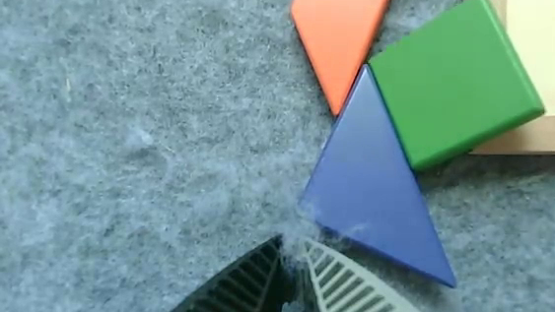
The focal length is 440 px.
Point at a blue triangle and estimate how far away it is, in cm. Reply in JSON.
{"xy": [376, 189], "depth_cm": 12.0}
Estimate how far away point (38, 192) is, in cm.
13.9
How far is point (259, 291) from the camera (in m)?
0.11
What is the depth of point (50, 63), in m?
0.14
